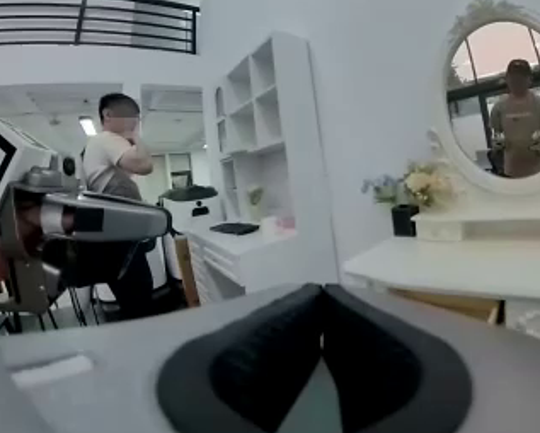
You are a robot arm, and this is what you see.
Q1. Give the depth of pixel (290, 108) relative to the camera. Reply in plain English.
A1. The distance between the lens and pixel (290, 108) is 133.5 cm.

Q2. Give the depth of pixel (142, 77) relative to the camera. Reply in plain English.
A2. The distance between the lens and pixel (142, 77) is 275.1 cm.

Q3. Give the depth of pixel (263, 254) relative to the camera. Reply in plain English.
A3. The distance between the lens and pixel (263, 254) is 133.6 cm.

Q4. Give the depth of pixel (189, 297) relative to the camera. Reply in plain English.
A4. The distance between the lens and pixel (189, 297) is 221.2 cm.

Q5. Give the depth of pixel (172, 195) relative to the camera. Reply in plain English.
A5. The distance between the lens and pixel (172, 195) is 250.9 cm.

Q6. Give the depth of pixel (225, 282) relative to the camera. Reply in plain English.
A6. The distance between the lens and pixel (225, 282) is 164.7 cm.

